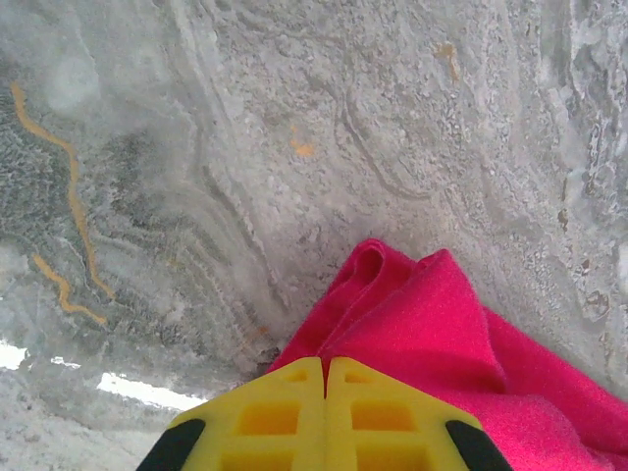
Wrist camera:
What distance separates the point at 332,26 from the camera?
12.0 centimetres
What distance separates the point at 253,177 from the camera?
12.4 centimetres
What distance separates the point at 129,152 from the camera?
11.0 centimetres
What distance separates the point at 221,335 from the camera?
13.4 centimetres
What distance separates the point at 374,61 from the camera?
12.7 centimetres
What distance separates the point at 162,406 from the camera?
13.3 centimetres
